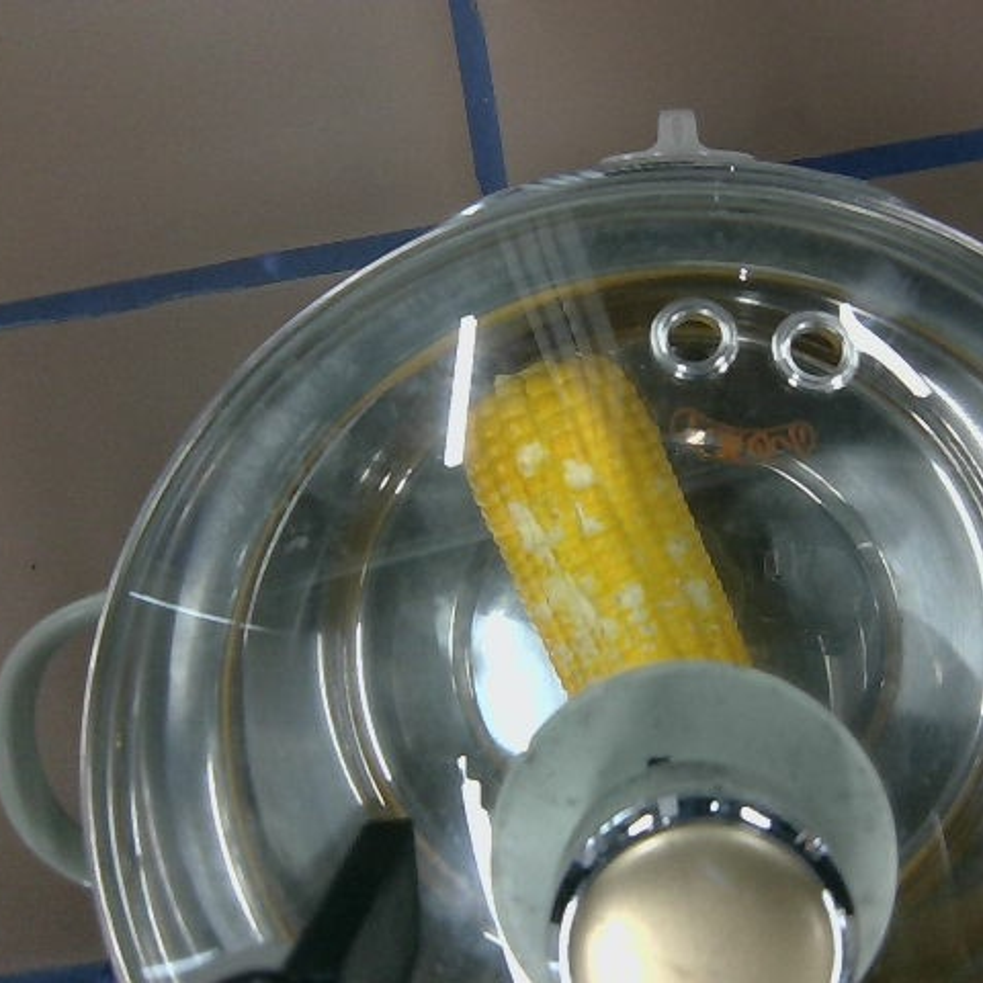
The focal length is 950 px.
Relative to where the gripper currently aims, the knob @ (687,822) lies 0.1 inches to the left and 0.5 inches up.
